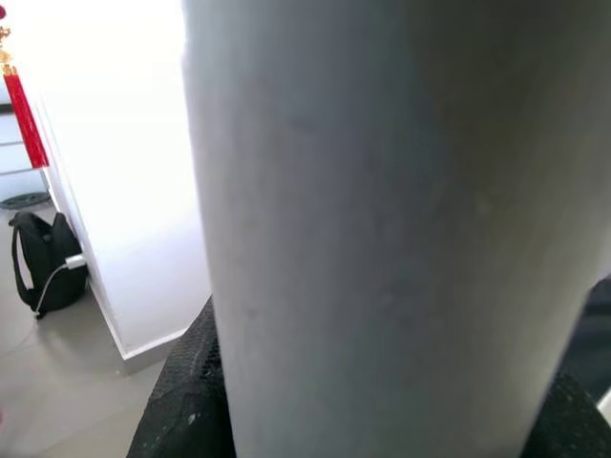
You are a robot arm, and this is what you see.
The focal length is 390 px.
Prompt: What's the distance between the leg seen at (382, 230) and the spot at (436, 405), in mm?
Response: 31

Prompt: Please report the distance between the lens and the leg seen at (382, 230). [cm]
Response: 4.8

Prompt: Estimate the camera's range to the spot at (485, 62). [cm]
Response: 4.1

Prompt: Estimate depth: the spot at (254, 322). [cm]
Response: 5.9

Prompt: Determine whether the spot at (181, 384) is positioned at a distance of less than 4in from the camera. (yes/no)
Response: Yes

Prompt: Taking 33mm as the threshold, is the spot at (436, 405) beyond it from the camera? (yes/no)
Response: Yes

